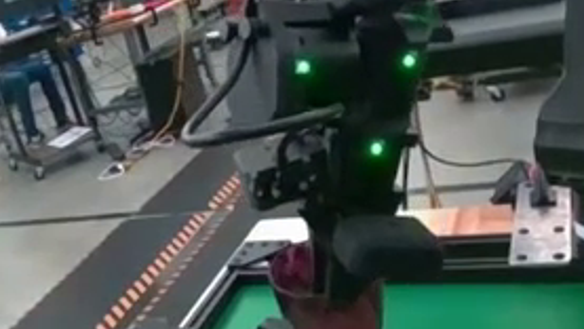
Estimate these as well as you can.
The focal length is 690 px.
Seen from the camera, the spot at (176,169) lies at a depth of 391 cm.
The spot at (176,235) appears at a camera distance of 299 cm.
From the viewpoint of this photo, the spot at (169,98) is 439 cm away.
Comparing how far the spot at (412,17) and the spot at (452,224) are from the camera, the nearer is the spot at (412,17).
The picture puts the spot at (199,66) at a depth of 454 cm.
Judging by eye, the spot at (285,315) is 55 cm from the camera.
